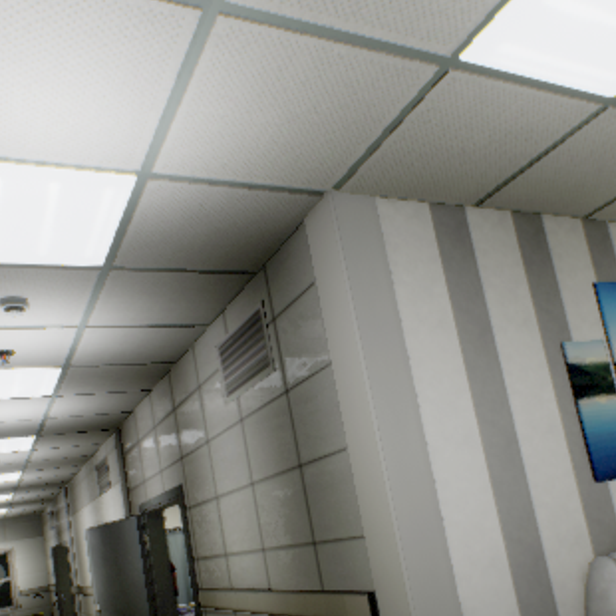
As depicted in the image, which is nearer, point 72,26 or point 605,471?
point 72,26

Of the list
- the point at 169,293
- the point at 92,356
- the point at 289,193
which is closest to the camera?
the point at 289,193

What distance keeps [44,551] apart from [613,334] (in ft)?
59.6

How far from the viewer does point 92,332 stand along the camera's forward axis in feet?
16.0

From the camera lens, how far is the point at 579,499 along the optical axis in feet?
11.9

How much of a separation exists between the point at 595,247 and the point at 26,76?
12.0ft

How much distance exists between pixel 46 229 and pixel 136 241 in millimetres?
475

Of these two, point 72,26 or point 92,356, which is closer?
point 72,26

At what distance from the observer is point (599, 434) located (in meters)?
3.85

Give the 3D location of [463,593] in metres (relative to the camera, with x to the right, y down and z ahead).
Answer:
(0.80, 1.46, 3.03)

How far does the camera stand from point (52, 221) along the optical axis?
10.9ft

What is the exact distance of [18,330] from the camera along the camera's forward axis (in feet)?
15.0

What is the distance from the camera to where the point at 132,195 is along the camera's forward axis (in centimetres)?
327

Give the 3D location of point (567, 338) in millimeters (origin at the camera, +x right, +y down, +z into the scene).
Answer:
(1654, 222, 4061)

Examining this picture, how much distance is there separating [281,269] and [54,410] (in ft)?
13.2

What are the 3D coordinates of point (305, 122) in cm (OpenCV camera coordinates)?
(-1, -77, 296)

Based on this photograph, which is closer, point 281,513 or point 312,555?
point 312,555

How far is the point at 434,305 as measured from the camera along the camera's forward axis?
3645 mm

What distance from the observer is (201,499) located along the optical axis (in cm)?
555

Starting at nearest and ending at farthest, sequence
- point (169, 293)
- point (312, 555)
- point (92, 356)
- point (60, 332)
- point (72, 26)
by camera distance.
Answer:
1. point (72, 26)
2. point (312, 555)
3. point (169, 293)
4. point (60, 332)
5. point (92, 356)

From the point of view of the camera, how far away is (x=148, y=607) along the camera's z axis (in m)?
6.99

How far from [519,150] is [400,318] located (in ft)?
3.48

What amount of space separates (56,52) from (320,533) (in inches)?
107
